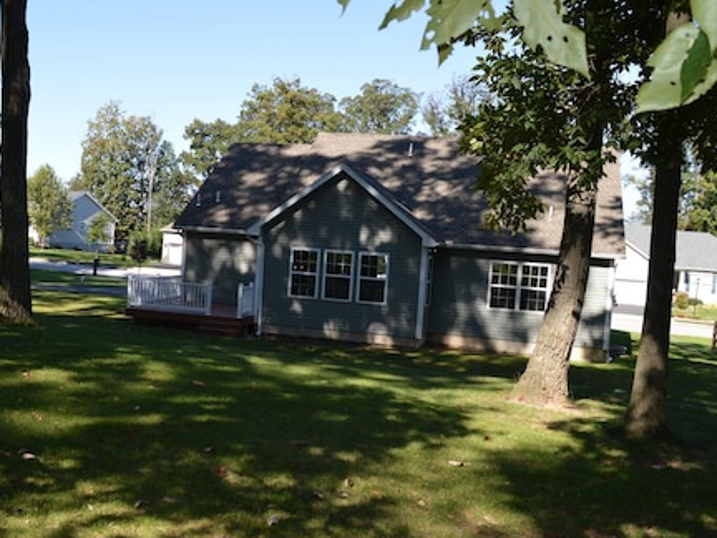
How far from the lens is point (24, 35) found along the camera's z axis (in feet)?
44.3

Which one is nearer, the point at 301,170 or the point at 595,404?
the point at 595,404

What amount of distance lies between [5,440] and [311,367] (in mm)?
7611

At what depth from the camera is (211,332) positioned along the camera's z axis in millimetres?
22542

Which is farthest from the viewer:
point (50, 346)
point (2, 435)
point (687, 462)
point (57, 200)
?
point (57, 200)

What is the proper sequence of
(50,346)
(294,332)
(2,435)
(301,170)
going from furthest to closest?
(301,170) → (294,332) → (50,346) → (2,435)

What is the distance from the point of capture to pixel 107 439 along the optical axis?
7.02m

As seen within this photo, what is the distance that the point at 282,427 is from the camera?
8.43 meters

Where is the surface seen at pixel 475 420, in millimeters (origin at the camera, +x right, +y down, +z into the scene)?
(1533, 2006, 10132)

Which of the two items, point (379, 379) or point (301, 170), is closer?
point (379, 379)

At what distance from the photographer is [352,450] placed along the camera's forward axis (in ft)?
25.7

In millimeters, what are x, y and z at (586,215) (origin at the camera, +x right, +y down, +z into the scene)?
(3586, -856, 12198)

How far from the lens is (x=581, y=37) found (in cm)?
156

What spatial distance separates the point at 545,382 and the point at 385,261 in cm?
1131

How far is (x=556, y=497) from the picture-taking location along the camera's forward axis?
23.7 feet

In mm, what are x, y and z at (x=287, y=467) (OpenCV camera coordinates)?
(-657, 1836, 6962)

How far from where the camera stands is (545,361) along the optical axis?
12.2 m

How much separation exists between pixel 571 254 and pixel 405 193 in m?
14.0

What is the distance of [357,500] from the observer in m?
6.37

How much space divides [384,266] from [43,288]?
57.7 feet

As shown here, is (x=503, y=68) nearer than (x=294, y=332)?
Yes

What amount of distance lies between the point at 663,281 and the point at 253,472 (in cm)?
624

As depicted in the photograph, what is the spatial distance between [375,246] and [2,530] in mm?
18669
